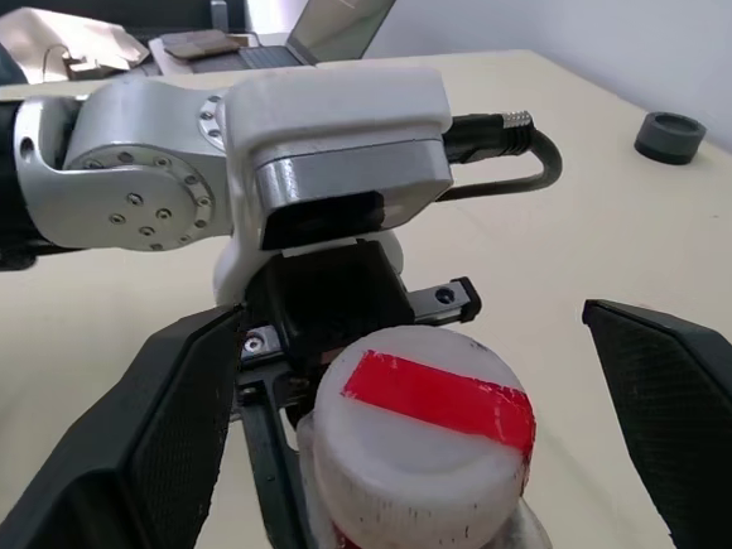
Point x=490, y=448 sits 3 inches from the camera.
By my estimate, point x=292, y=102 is 4 inches from the camera.
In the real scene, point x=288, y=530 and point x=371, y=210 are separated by 3 inches, point to point.
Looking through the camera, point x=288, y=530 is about 4 inches away.
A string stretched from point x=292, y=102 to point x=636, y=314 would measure 3 inches.
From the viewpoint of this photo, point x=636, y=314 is 3 inches away.
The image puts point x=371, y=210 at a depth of 5 inches.
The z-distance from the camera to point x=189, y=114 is 8 inches.
